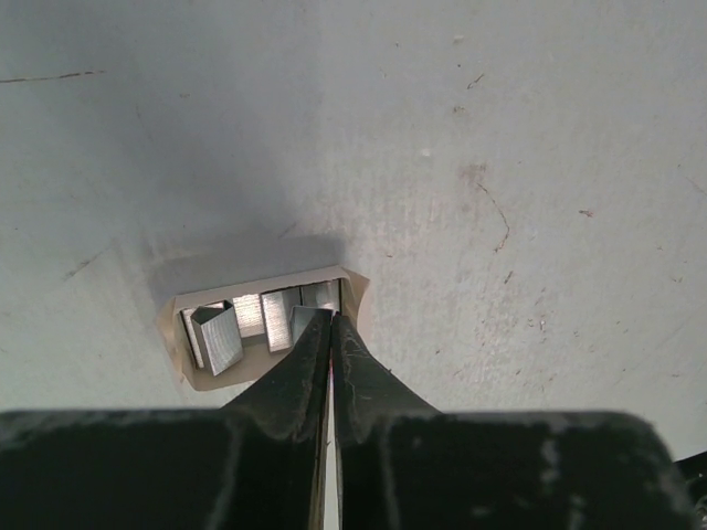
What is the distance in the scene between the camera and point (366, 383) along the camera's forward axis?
0.089 metres

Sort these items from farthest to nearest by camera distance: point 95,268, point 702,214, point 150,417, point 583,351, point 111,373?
1. point 583,351
2. point 702,214
3. point 111,373
4. point 95,268
5. point 150,417

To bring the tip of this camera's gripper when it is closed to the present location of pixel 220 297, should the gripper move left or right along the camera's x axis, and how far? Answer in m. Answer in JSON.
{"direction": "left", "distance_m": 0.034}

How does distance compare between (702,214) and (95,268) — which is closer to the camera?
(95,268)

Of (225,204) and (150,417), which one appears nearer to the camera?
(150,417)

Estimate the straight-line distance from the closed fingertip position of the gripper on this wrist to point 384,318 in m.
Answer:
0.037

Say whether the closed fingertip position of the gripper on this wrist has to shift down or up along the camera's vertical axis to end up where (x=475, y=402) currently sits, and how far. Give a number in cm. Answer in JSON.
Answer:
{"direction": "down", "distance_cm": 4.9}

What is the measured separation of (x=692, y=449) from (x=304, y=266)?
1.204 ft

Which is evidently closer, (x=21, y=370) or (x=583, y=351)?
(x=21, y=370)

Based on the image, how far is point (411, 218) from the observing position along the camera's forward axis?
158mm

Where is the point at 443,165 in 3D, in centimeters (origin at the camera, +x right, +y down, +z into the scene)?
(2.8, -3.1, 15.0)

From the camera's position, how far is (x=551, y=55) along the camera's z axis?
0.141 meters

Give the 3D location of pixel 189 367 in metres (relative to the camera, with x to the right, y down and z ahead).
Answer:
(-0.053, 0.033, 0.151)

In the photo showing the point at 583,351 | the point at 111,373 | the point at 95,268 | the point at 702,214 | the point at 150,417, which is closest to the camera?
the point at 150,417

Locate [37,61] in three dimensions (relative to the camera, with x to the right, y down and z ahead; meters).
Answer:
(-0.070, -0.045, 0.101)

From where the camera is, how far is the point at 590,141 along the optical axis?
16.4cm

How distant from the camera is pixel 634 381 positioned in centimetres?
27.1

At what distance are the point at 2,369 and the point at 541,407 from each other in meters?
0.241

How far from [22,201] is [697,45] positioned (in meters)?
0.206

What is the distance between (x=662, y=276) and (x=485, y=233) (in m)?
0.108

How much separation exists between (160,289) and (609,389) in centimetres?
24.5

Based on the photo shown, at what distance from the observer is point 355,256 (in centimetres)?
16.0

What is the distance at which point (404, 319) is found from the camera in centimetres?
18.4

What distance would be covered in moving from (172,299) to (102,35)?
0.246ft

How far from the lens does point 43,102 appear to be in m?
0.106

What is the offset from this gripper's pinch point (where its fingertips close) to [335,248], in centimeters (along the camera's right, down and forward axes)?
(0.1, -2.3, 0.6)

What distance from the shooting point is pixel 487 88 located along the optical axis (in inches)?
5.54
